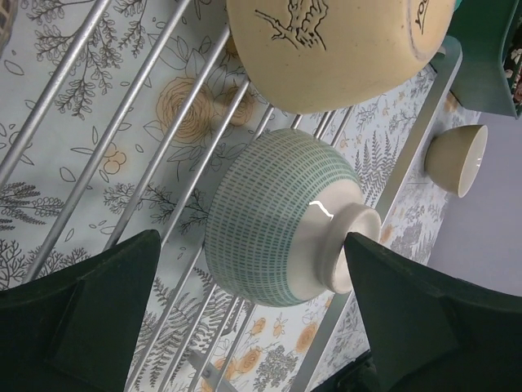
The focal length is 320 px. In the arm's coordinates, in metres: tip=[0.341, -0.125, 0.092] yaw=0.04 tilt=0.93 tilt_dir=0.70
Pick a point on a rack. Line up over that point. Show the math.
Rack: at (200, 359)
Going straight down, the gripper lands at: (251, 237)
Offset right in the image ≈ 0.017 m, ignoring height (the point only appears left of the landing spot because of the viewpoint)
Offset up in the image ≈ -0.148 m
Image right, in the arm's axes = (cos(yaw), sin(yaw)) = (cos(0.04), sin(0.04)) = (0.999, 0.040)
Image up, in the arm's axes = (-sin(yaw), cos(yaw)) = (-0.040, 0.999)
Move = offset right × image right + offset up × image up = 0.017 × (0.999, 0.040) + (-0.148) × (-0.040, 0.999) = (0.023, -0.147) m
Target = tip + move = (0.341, -0.125) + (0.023, -0.147) = (0.364, -0.272) m
Length of the move = √(0.023² + (-0.147)²) = 0.149 m
Lined up before the move (within 0.02 m)? 0.149 ≥ 0.02, so no
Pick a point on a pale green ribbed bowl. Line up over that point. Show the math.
Pale green ribbed bowl: at (267, 189)
Going straight down, the gripper lands at: (251, 237)
Offset right in the image ≈ 0.006 m
Offset up in the image ≈ 0.023 m
Image right, in the arm's axes = (cos(yaw), sin(yaw)) = (cos(0.04), sin(0.04)) = (0.999, 0.040)
Image up, in the arm's axes = (-sin(yaw), cos(yaw)) = (-0.040, 0.999)
Move = offset right × image right + offset up × image up = 0.006 × (0.999, 0.040) + 0.023 × (-0.040, 0.999) = (0.005, 0.023) m
Target = tip + move = (0.341, -0.125) + (0.005, 0.023) = (0.346, -0.102) m
Length of the move = √(0.005² + 0.023²) = 0.024 m
Lined up before the move (within 0.02 m)? 0.024 ≥ 0.02, so no
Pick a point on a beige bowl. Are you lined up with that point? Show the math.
Beige bowl: at (455, 153)
Going straight down, the gripper lands at: (251, 237)
Offset right in the image ≈ 0.440 m
Offset up in the image ≈ -0.032 m, ignoring height (the point only appears above the landing spot because of the viewpoint)
Image right, in the arm's axes = (cos(yaw), sin(yaw)) = (cos(0.04), sin(0.04)) = (0.999, 0.040)
Image up, in the arm's axes = (-sin(yaw), cos(yaw)) = (-0.040, 0.999)
Move = offset right × image right + offset up × image up = 0.440 × (0.999, 0.040) + (-0.032) × (-0.040, 0.999) = (0.441, -0.014) m
Target = tip + move = (0.341, -0.125) + (0.441, -0.014) = (0.782, -0.139) m
Length of the move = √(0.441² + (-0.014)²) = 0.441 m
Lined up (within 0.02 m)? 0.441 ≥ 0.02, so no
